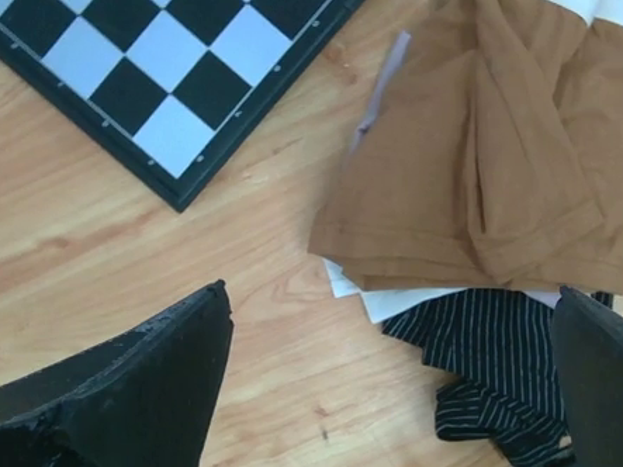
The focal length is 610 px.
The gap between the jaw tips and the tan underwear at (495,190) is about 203 mm.
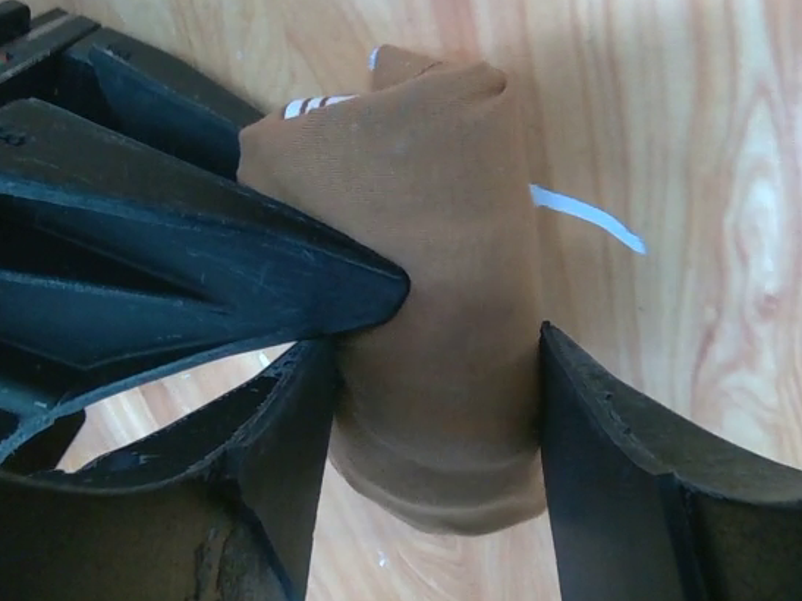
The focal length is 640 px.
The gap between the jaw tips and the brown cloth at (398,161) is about 49 mm.
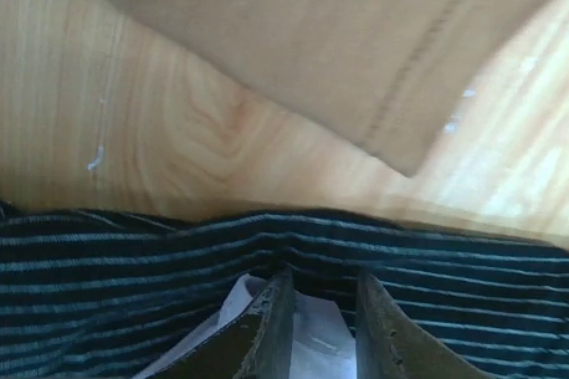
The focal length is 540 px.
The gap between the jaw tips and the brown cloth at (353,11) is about 71 mm.
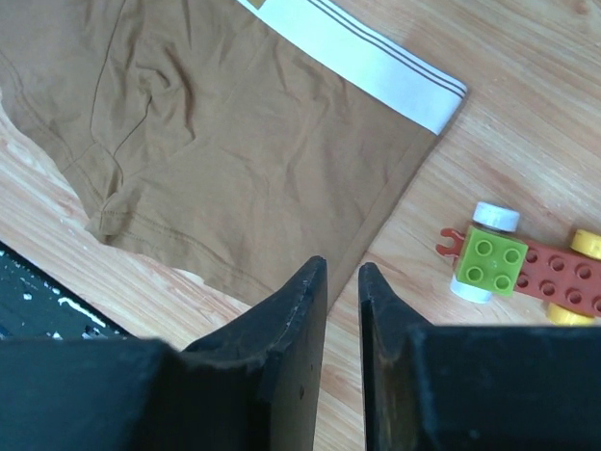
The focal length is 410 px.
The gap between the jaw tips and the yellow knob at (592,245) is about 174 mm.
